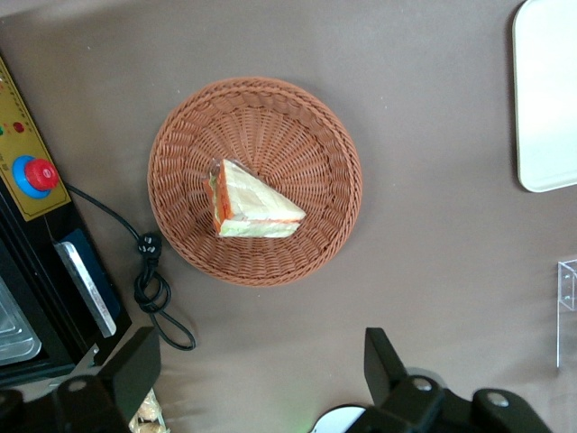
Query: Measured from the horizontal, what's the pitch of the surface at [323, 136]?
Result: About 61 deg.
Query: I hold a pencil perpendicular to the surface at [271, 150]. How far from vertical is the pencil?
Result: About 4 deg.
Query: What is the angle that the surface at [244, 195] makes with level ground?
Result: About 77 deg.
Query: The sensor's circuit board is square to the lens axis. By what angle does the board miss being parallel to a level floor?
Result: About 18 deg.
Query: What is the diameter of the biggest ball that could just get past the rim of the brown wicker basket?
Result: About 0.273 meters.
